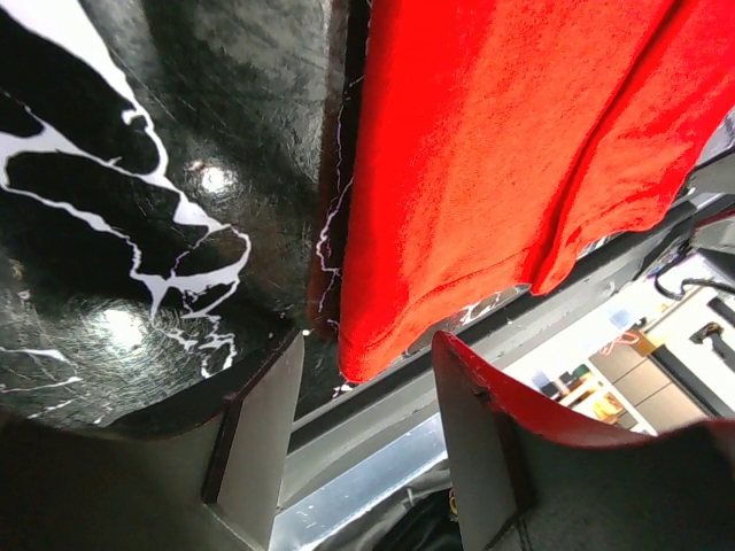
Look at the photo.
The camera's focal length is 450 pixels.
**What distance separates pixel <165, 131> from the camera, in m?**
0.074

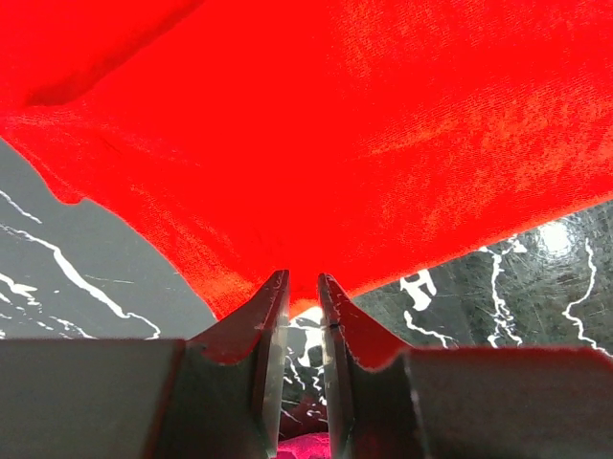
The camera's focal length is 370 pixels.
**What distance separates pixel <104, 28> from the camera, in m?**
0.101

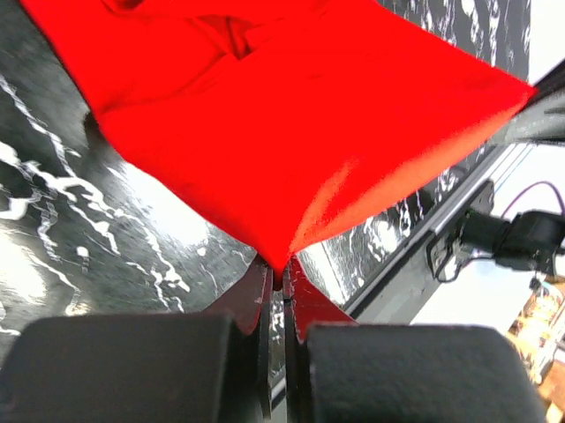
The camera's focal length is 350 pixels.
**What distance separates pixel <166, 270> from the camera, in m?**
0.280

